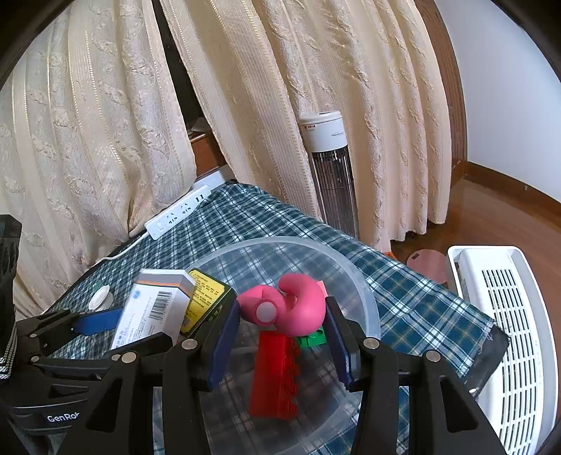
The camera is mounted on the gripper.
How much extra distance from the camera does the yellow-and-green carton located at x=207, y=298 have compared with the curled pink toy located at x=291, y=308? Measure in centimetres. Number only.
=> 7.1
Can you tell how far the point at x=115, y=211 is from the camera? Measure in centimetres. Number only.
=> 41.9
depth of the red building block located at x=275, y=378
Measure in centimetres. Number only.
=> 11.6
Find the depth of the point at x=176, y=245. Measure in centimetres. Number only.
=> 38.2
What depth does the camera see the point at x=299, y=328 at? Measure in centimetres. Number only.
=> 10.8
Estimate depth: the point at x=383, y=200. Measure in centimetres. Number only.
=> 78.4
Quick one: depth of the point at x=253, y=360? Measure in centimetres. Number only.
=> 16.2
